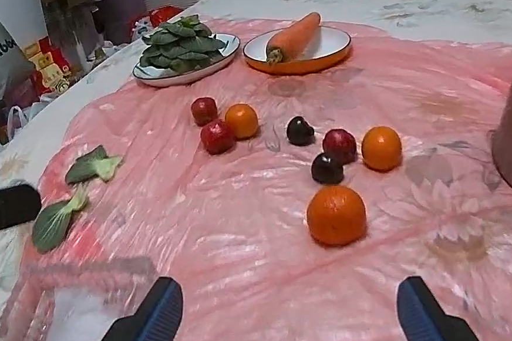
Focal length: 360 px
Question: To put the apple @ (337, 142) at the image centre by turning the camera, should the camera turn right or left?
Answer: right

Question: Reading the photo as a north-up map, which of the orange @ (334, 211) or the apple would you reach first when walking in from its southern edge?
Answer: the orange

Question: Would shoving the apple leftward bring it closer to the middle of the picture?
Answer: yes

